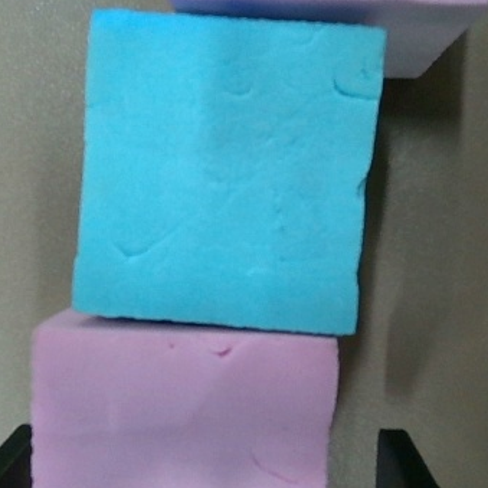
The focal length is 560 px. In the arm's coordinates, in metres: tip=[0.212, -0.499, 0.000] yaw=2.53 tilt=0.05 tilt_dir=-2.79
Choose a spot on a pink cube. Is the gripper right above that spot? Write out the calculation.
Pink cube: pixel (183, 457)
Where the gripper would land: (214, 457)
Offset right in the picture ~ -0.003 m
Offset up in the picture ~ 0.022 m
Picture right, in the arm's axes = (cos(yaw), sin(yaw)) = (cos(2.53), sin(2.53)) = (-0.819, 0.574)
Picture up, in the arm's axes = (-sin(yaw), cos(yaw)) = (-0.574, -0.819)
Move = offset right * picture right + offset up * picture up = -0.003 * (-0.819, 0.574) + 0.022 * (-0.574, -0.819) = (-0.010, -0.020) m
Target = tip + move = (0.212, -0.499) + (-0.010, -0.020) = (0.202, -0.519) m
Distance to move = sqrt((-0.010)**2 + (-0.020)**2) = 0.022 m
Lined up (within 0.02 m)? 0.022 >= 0.02, so no
